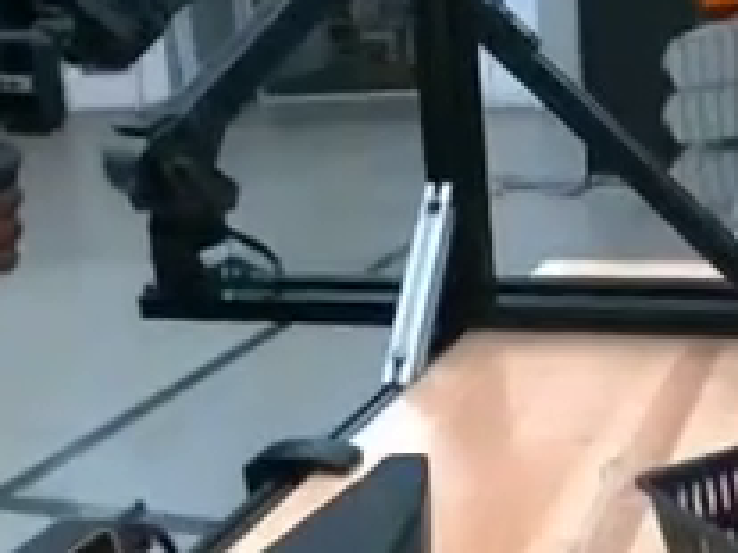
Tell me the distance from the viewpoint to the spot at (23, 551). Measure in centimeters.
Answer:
44.7 centimeters
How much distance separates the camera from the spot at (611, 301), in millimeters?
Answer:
763 millimeters
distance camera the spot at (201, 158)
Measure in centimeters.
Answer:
87.1 centimeters
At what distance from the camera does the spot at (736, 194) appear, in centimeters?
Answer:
251.5 centimeters
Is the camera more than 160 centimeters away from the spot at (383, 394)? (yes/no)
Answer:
No
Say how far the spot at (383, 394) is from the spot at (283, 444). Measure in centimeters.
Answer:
9.3 centimeters
